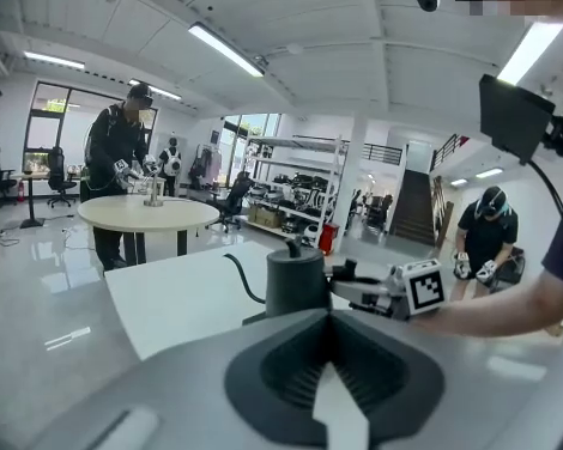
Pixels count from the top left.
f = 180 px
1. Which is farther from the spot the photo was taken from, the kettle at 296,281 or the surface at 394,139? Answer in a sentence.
The surface at 394,139 is the farther one.
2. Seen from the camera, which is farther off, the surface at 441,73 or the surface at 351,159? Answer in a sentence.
My answer is the surface at 351,159.
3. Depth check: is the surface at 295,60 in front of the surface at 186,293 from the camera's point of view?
No
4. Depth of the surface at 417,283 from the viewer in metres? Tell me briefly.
Close to 0.22m.
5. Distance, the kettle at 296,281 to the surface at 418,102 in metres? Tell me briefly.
Looks like 3.36m.
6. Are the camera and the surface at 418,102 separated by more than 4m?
No
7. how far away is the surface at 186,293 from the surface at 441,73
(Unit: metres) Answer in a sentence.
My estimate is 2.96m.
